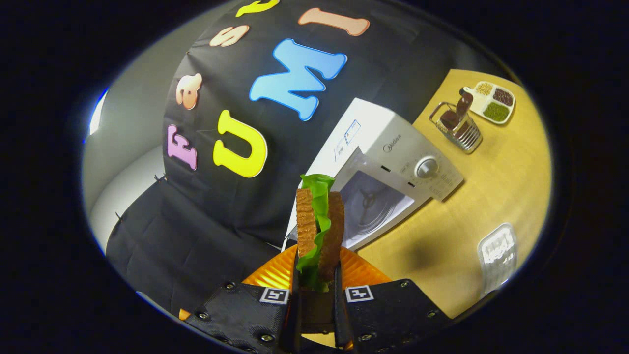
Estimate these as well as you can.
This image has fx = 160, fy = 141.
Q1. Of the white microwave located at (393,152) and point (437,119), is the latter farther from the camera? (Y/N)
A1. Y

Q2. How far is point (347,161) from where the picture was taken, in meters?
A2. Roughly 0.247 m.

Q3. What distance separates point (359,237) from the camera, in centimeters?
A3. That's 44.3 cm.

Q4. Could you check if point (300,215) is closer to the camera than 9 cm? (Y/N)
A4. N

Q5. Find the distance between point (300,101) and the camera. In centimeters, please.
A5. The depth is 50.0 cm.

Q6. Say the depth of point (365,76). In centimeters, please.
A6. Close to 41.4 cm.

